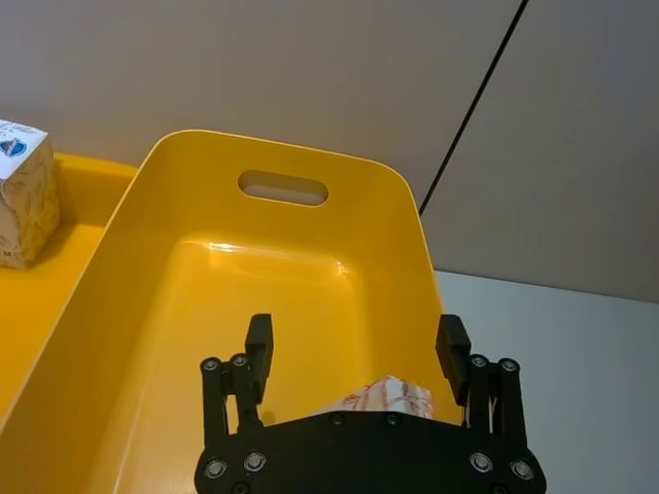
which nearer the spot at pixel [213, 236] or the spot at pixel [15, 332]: the spot at pixel [15, 332]
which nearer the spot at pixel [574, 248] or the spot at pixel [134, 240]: the spot at pixel [134, 240]
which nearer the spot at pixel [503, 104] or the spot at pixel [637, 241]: the spot at pixel [503, 104]
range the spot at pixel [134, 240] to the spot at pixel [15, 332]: 0.12 m
